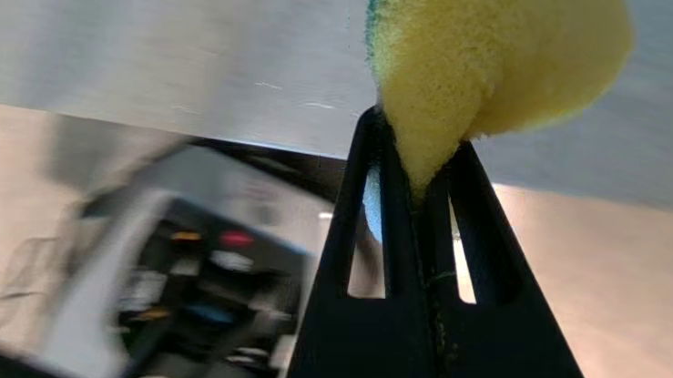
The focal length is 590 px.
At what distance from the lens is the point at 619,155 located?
0.268 meters

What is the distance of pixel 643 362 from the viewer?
1.186 metres

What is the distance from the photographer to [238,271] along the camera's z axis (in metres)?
1.043

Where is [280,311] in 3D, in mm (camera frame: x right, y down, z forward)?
(-101, 216, 1063)

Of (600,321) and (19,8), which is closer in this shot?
(19,8)

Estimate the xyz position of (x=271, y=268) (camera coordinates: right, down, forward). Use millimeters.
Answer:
(-111, 133, 1018)

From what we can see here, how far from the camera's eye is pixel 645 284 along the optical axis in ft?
3.793

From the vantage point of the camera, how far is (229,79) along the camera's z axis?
29.2 centimetres

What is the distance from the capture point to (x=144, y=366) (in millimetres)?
1017

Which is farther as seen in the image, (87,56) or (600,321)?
(600,321)

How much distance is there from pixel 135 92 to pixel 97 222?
0.823 metres

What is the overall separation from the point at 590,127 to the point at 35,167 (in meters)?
1.317

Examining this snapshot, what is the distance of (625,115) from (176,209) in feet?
2.864

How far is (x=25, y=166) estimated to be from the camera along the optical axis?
52.21 inches

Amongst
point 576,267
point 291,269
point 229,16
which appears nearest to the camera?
point 229,16

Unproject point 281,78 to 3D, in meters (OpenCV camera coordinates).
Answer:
(-0.027, -0.055, 0.287)

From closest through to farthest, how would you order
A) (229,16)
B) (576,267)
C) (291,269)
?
(229,16), (291,269), (576,267)

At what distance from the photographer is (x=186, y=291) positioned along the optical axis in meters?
1.064

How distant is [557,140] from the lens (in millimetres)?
272

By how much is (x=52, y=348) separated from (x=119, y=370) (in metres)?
0.144

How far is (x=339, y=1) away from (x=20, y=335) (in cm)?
142.4

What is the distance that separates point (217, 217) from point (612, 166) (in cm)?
81.9

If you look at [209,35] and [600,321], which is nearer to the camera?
[209,35]
